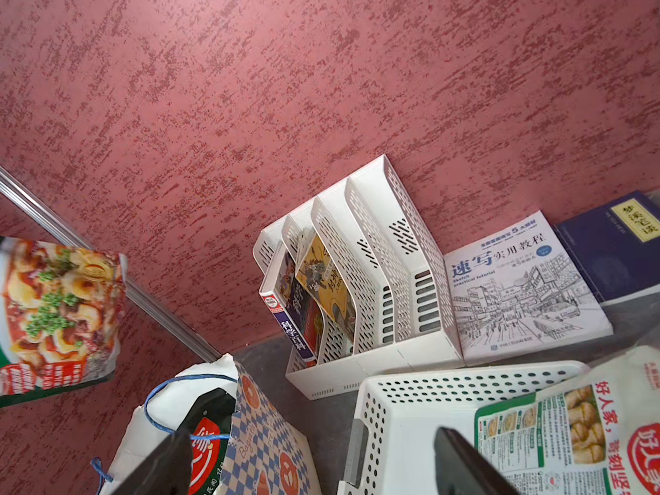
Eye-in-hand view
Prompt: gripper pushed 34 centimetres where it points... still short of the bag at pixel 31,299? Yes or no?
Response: no

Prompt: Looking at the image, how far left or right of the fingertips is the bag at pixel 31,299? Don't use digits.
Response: left thirty centimetres

